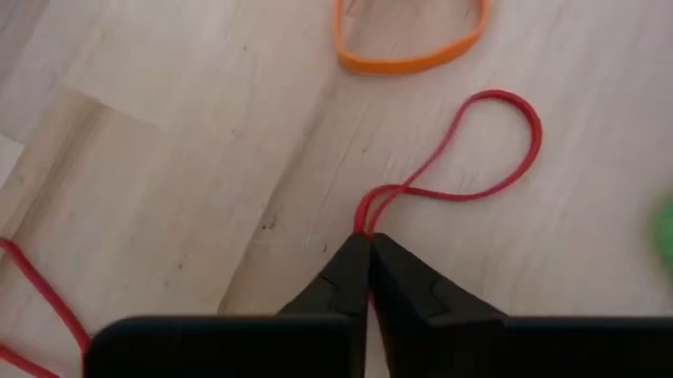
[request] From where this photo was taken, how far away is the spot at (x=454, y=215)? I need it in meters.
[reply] 0.104
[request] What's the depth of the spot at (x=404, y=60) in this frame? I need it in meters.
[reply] 0.107
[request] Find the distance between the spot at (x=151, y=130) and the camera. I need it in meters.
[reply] 0.112
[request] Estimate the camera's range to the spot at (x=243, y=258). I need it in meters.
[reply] 0.106
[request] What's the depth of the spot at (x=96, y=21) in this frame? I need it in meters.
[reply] 0.117
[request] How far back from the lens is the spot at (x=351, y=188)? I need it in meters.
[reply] 0.107
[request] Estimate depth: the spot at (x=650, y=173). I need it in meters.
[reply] 0.102
